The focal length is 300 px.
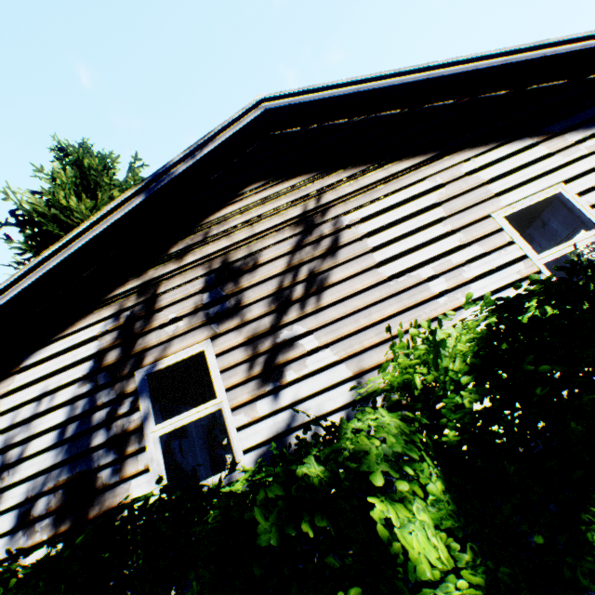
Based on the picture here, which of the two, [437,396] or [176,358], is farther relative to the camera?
[176,358]

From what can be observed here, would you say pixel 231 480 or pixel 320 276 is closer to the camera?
pixel 231 480

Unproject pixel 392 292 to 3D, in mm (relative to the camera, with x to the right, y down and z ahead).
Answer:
(1180, -63, 3684)

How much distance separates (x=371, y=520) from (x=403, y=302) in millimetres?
2690

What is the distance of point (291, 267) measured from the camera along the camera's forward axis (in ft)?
13.3

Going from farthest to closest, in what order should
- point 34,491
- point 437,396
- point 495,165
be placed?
point 495,165, point 34,491, point 437,396

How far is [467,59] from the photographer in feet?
13.9

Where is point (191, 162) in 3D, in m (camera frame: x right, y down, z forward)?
(-1.56, -2.01, 4.41)

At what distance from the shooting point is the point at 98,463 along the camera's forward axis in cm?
343

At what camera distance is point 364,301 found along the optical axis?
369 centimetres

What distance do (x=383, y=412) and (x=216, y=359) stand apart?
8.39ft

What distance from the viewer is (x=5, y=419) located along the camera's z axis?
151 inches

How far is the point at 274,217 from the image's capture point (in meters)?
4.43

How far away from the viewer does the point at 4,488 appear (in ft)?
11.4

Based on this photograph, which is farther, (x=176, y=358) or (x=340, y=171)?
(x=340, y=171)

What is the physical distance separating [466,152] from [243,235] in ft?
11.4

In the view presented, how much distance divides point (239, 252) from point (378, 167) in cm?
245

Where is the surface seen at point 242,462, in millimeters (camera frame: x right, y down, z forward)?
(-592, 1767, 3186)

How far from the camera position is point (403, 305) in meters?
3.60

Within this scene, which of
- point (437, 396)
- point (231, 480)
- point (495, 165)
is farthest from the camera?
point (495, 165)

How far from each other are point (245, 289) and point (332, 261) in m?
1.22

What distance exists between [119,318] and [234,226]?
208 cm

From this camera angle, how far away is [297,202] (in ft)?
14.7
